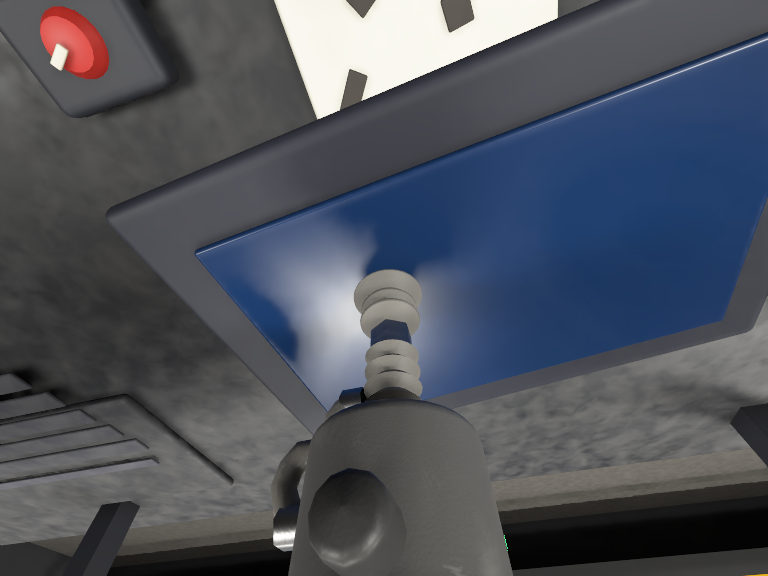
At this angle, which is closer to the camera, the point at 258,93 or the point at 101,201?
the point at 258,93

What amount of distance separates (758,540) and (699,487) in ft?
1.780

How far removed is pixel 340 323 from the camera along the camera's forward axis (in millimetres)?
132

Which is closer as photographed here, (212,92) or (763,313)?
(212,92)

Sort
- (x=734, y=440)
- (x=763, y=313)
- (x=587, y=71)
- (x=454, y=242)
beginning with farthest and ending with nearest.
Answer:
(x=734, y=440) > (x=763, y=313) > (x=454, y=242) > (x=587, y=71)

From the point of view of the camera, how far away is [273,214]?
0.106 metres

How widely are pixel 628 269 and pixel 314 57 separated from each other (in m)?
0.296

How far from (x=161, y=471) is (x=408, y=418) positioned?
912mm

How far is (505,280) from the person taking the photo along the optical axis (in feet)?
0.409

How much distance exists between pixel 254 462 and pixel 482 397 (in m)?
0.754

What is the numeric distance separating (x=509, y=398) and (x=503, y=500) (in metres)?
2.798

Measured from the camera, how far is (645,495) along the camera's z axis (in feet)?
9.220

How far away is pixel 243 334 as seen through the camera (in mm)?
136

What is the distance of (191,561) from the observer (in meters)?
3.649

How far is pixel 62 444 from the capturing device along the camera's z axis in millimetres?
657

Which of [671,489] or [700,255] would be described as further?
[671,489]

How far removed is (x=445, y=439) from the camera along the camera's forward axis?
65mm

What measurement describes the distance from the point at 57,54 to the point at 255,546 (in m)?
4.353

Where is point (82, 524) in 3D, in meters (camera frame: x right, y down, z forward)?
(-0.852, 0.669, 0.973)

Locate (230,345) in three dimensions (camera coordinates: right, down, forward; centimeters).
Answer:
(-6.2, 2.3, 14.0)

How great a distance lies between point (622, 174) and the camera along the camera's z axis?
103 mm

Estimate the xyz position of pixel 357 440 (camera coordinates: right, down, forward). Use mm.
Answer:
(-5, 28, 64)

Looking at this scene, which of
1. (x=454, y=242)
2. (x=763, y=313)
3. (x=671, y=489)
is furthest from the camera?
(x=671, y=489)
